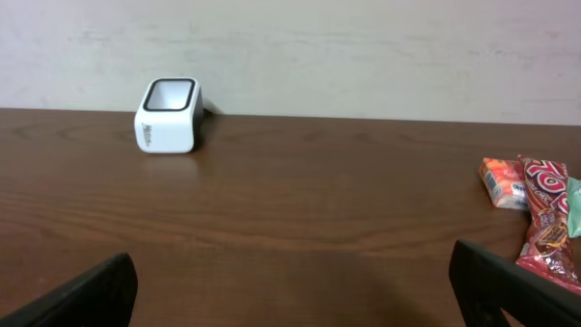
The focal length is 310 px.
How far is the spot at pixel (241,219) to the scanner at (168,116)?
Estimated: 19.8 cm.
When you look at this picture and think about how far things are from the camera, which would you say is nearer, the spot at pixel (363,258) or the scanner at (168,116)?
The spot at pixel (363,258) is closest.
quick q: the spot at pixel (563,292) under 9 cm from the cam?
Yes.
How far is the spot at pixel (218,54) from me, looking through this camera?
Maybe 55.5 cm.
